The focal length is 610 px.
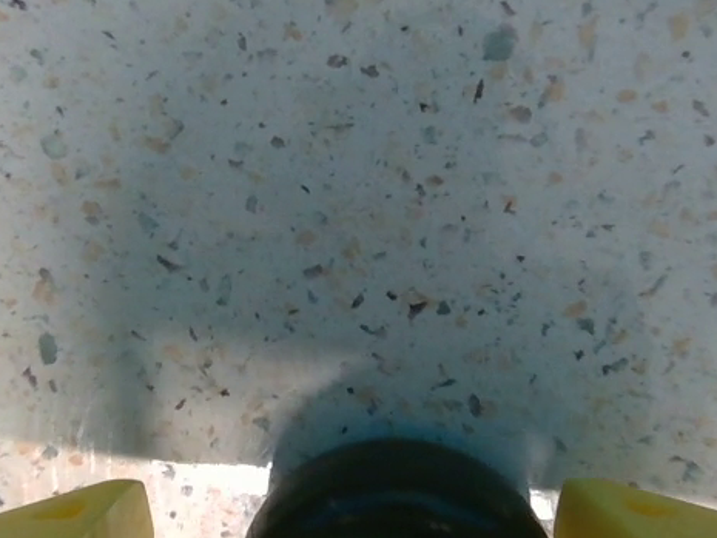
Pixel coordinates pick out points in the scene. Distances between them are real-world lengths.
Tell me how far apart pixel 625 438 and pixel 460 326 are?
0.107 ft

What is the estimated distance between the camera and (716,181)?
3.40 inches

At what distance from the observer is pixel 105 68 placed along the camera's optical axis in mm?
88

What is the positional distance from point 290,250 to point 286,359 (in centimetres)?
1.8

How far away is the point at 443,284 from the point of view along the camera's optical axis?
0.09m

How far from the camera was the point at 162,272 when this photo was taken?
0.10 metres

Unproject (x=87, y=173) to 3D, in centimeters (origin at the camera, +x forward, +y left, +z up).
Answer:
(9.2, 4.2, 1.5)

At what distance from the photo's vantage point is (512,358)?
94mm

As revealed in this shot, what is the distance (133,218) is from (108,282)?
1.2cm

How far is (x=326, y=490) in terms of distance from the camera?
8.6 cm

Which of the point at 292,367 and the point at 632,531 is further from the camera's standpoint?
the point at 292,367

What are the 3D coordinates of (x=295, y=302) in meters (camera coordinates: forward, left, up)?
(0.095, 0.010, -0.005)

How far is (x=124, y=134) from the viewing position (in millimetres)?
90

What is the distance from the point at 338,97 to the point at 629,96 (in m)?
0.04

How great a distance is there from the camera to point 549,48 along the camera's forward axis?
84 millimetres

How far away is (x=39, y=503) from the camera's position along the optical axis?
79 mm

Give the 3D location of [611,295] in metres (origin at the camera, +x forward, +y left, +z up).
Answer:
(0.091, -0.038, -0.004)

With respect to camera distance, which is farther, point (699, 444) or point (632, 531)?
point (699, 444)

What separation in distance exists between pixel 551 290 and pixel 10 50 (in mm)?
88
